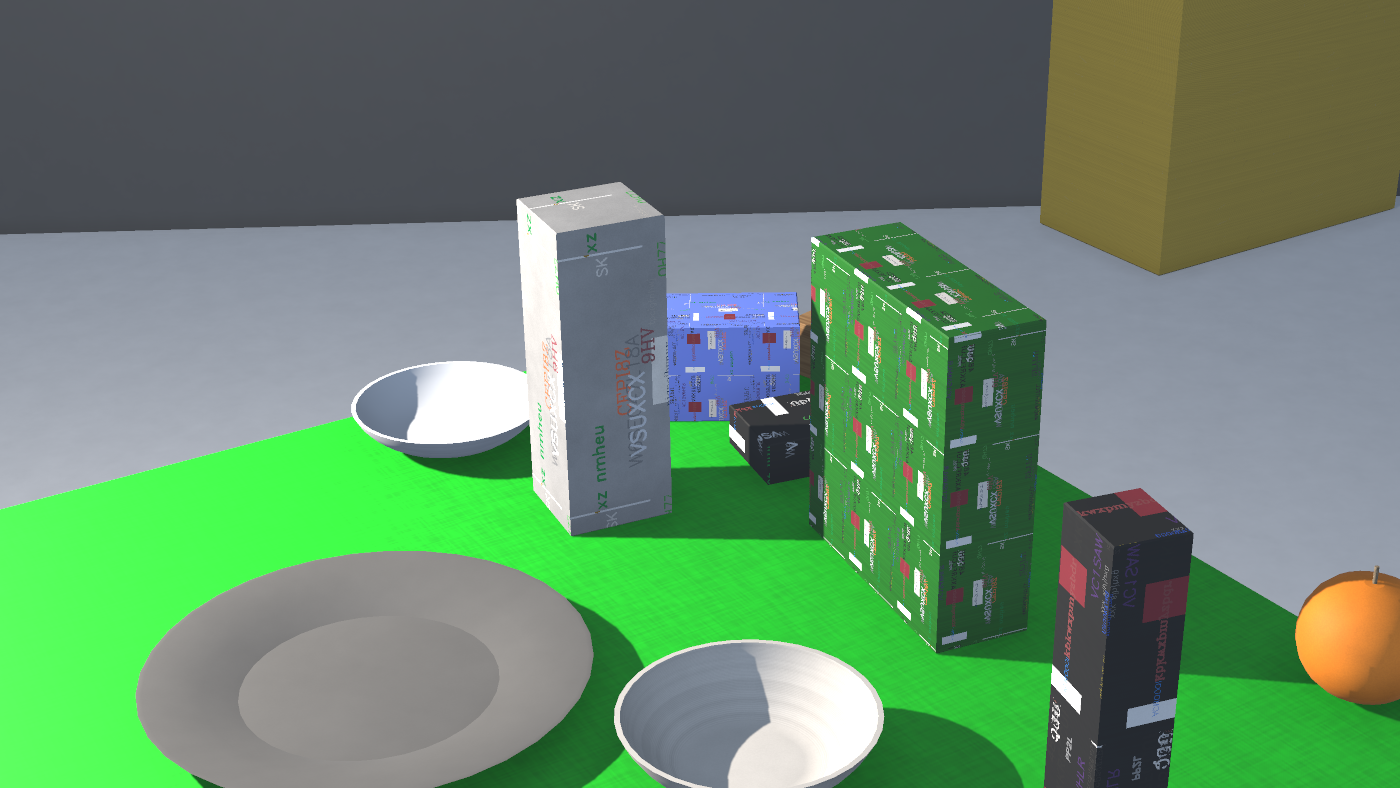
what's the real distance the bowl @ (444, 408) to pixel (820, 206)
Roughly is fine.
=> 3.0 metres
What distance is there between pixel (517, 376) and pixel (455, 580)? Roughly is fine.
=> 0.3 metres
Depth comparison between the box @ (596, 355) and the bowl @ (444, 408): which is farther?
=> the bowl
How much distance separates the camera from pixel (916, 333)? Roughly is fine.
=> 1.1 metres
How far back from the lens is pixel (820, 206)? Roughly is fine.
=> 4.3 metres
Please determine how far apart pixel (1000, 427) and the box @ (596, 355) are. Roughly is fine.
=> 0.3 metres
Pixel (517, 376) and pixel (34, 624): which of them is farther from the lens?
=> pixel (517, 376)
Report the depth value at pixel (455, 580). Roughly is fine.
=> 1.2 metres
